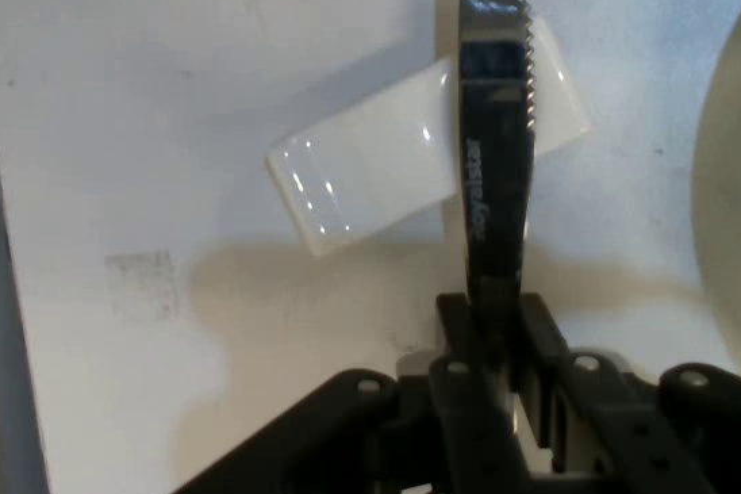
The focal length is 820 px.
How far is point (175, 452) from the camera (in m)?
0.227
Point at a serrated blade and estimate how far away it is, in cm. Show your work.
Pixel: (496, 95)
Opposite edges: (460, 90), (532, 89)
Span in the image = sqrt((532 - 460)^2 + (90 - 89)^2) = 72 px
Physical span ≈ 1.4 cm
Depth = focal length * physical span / span in the image = 820 * 1.4 / 72 = 15.9 cm
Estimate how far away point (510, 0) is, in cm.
16.5
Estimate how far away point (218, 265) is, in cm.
22.0
